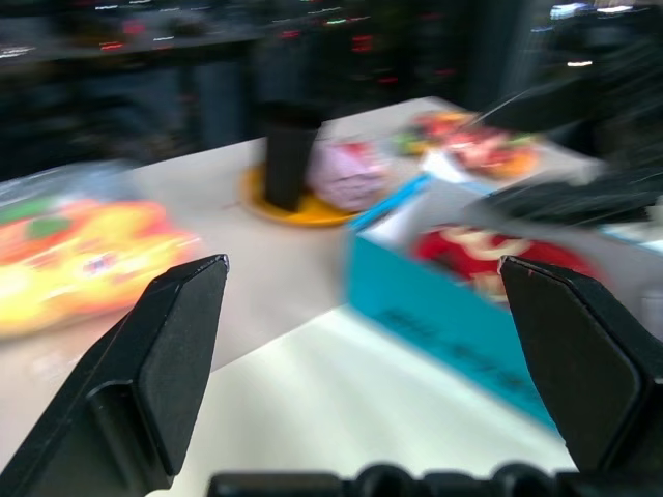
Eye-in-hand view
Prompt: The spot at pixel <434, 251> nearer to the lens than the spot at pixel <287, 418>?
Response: No

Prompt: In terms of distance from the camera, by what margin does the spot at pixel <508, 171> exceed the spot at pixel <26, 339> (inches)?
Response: Just about 9.4 inches.

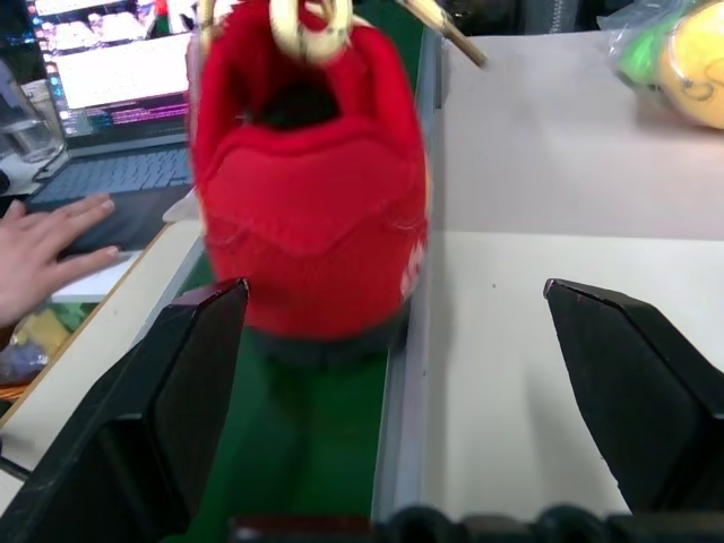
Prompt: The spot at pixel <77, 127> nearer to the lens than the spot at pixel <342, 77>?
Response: No

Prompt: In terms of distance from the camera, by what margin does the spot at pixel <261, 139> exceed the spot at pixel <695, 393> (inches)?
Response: Just about 1.6 inches.

